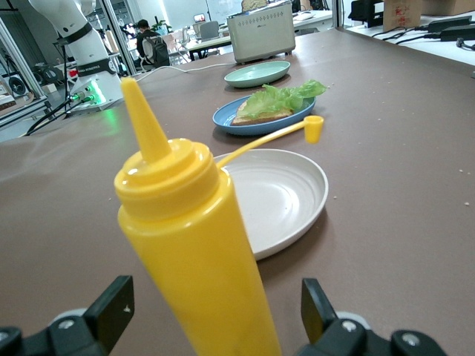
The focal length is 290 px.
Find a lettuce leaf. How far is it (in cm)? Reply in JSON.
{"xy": [272, 99], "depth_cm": 52.6}
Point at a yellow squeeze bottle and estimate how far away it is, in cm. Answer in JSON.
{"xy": [180, 220], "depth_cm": 9.7}
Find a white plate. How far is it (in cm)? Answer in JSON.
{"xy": [280, 185], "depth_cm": 33.7}
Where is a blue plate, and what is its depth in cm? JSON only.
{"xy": [223, 116], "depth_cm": 57.7}
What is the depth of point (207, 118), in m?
0.64
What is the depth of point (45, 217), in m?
0.41
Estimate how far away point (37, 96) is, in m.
1.83
